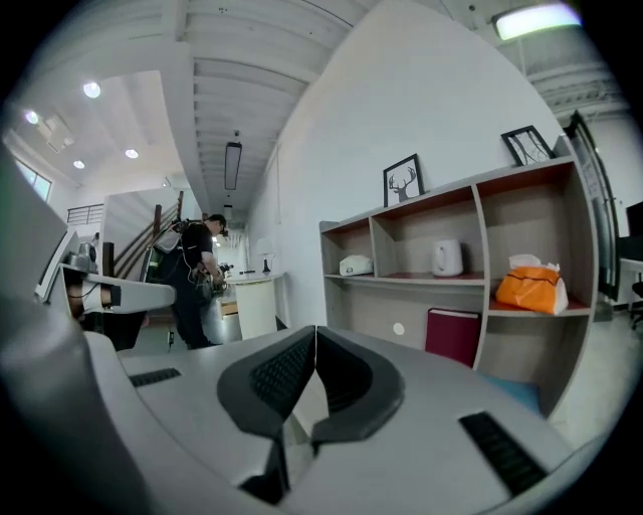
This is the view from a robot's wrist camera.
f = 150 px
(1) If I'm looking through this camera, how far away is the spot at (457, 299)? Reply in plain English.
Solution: 14.2 inches or so.
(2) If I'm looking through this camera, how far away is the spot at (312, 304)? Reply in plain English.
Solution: 43.7 inches or so.
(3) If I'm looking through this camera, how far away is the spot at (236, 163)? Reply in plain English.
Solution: 69.2 inches or so.
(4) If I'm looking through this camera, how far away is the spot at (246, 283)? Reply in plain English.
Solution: 39.5 inches or so.
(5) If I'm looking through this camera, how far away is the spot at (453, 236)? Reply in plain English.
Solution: 14.5 inches or so.
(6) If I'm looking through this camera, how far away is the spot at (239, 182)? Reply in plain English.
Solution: 110.1 inches or so.
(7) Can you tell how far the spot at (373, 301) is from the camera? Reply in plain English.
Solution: Its depth is about 25.4 inches.
